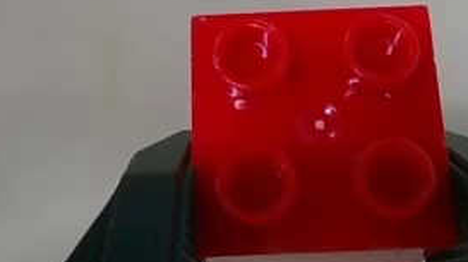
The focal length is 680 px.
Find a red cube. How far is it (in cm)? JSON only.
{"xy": [319, 154], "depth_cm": 8.2}
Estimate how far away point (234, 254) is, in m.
0.08
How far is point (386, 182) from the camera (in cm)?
8.0
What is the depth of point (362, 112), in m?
0.08
